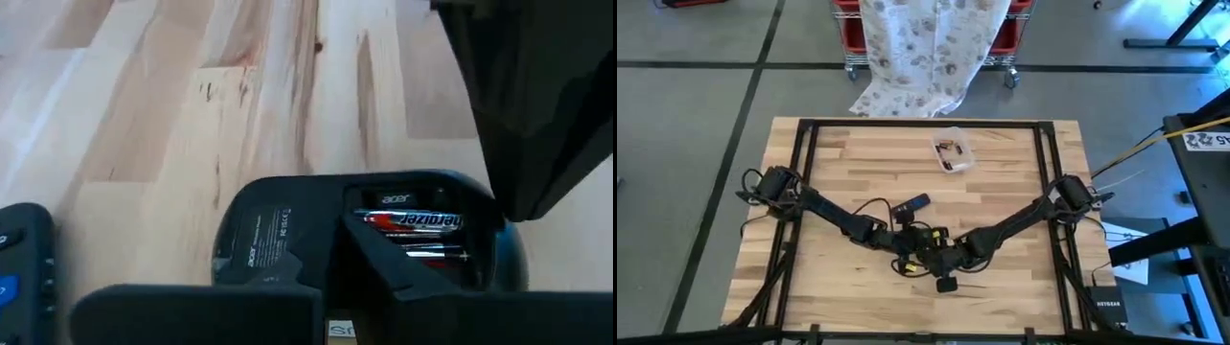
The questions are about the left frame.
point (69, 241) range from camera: 15.4 cm
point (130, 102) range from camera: 19.7 cm
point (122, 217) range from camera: 15.7 cm
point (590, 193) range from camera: 13.6 cm
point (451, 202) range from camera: 10.6 cm
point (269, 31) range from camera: 21.6 cm
